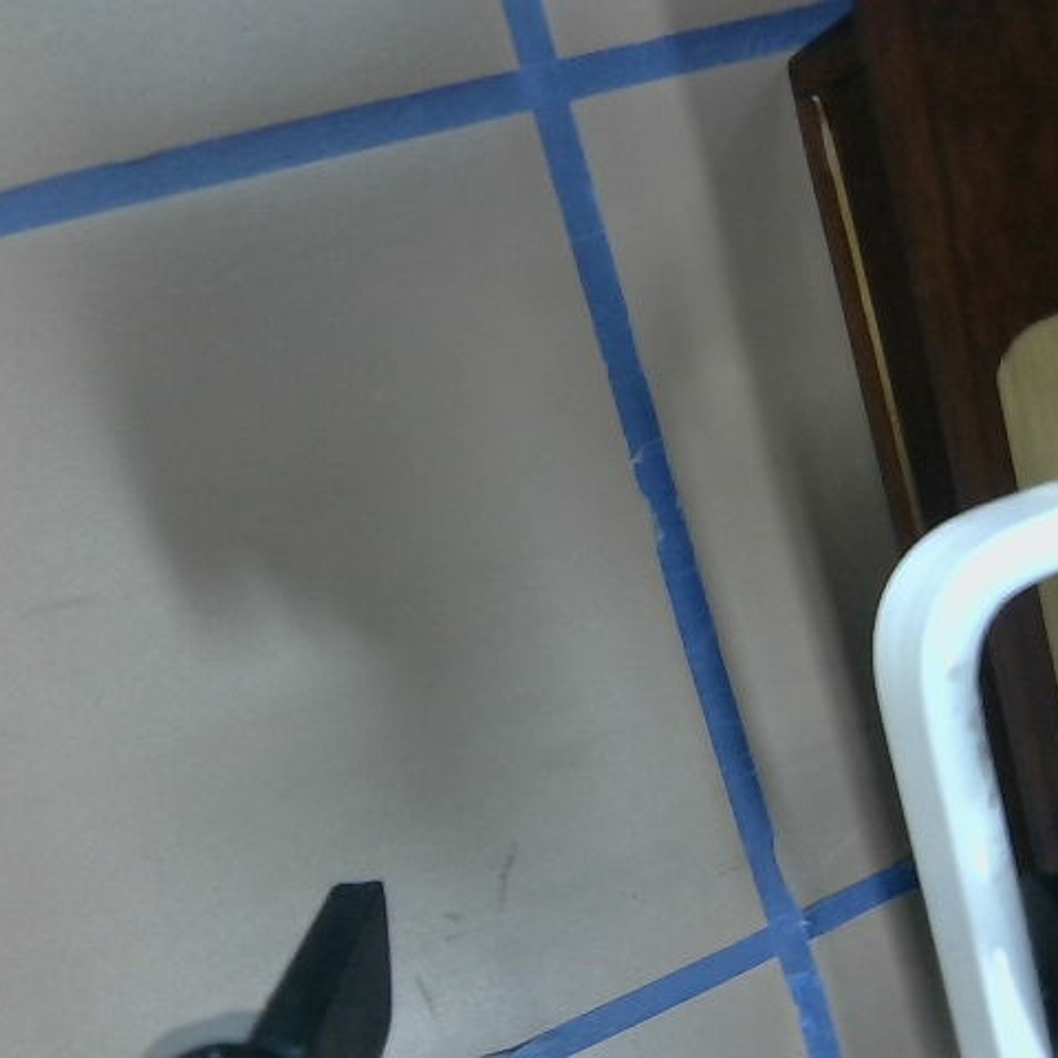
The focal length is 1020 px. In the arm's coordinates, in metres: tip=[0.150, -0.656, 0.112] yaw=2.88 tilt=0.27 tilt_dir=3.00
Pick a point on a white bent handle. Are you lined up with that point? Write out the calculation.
White bent handle: at (959, 730)
Where the gripper would land: (548, 718)
Offset right in the picture ≈ 0.037 m
Offset up in the picture ≈ 0.028 m
Picture right, in the arm's axes = (cos(yaw), sin(yaw)) = (cos(2.88), sin(2.88)) = (-0.966, 0.259)
Picture up, in the arm's axes = (-sin(yaw), cos(yaw)) = (-0.259, -0.966)
Move = offset right × picture right + offset up × picture up = 0.037 × (-0.966, 0.259) + 0.028 × (-0.259, -0.966) = (-0.043, -0.017) m
New position = tip + move = (0.150, -0.656) + (-0.043, -0.017) = (0.107, -0.673) m
Length of the move = √((-0.043)² + (-0.017)²) = 0.046 m
Lined up (within 0.02 m)? 0.046 ≥ 0.02, so no
